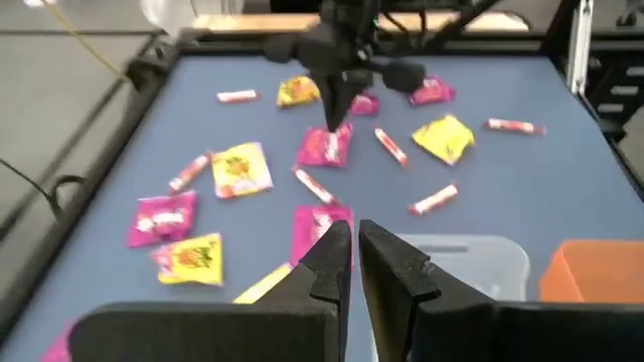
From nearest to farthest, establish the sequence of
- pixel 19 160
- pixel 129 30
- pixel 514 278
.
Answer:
pixel 514 278, pixel 19 160, pixel 129 30

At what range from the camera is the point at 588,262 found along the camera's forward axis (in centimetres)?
32.6

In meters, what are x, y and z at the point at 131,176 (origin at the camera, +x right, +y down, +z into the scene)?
(-0.281, -0.011, 0.471)

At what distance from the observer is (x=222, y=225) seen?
0.413 meters

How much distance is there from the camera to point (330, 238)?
8.9 cm

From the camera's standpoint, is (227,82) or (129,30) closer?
(227,82)

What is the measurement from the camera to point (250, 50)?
65.3 centimetres

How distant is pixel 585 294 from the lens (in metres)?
0.338

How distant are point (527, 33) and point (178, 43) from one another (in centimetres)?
69.9

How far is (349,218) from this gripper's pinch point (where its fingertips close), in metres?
0.300

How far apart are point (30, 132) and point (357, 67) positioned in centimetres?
230.0

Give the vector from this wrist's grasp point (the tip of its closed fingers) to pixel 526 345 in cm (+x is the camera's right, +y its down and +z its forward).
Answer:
(1.2, -0.1, -7.4)

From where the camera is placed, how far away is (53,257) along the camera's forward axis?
38.8cm

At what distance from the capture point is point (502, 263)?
307 mm

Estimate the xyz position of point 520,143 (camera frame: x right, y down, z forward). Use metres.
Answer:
(0.289, -0.060, 0.478)

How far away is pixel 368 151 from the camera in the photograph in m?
0.480

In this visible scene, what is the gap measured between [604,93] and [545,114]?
26.5 centimetres

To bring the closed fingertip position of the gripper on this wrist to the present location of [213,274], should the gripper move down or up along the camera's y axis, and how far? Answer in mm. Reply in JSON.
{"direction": "down", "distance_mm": 79}

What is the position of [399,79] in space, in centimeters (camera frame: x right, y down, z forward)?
(7.8, -10.8, 33.7)

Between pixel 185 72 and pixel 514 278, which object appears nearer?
pixel 514 278

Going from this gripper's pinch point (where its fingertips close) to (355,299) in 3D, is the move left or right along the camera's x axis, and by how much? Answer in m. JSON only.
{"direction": "right", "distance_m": 0.023}

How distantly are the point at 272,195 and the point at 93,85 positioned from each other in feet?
7.662

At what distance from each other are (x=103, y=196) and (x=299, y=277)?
0.489 meters

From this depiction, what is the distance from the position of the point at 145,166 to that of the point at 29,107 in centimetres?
224.5

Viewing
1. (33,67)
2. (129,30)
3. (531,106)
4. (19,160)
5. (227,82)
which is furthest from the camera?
(129,30)

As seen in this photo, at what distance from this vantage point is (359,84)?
1.206 ft

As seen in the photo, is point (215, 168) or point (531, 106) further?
point (531, 106)
